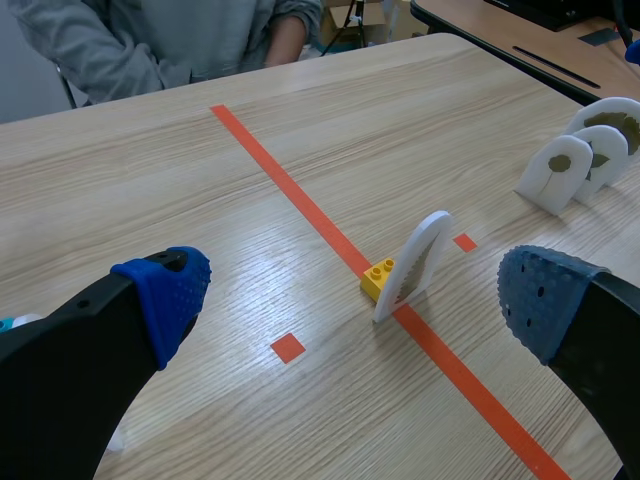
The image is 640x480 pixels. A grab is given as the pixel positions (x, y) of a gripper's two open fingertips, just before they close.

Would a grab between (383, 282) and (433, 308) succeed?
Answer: No

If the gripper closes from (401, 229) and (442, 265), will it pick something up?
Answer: Yes

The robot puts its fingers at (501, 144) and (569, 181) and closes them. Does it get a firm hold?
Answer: No

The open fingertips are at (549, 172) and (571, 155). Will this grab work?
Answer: Yes

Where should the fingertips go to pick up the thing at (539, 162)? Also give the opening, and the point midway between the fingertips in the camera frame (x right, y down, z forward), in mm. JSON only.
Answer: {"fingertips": [[533, 151], [592, 179]], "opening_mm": 65, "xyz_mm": [258, -91, 422]}

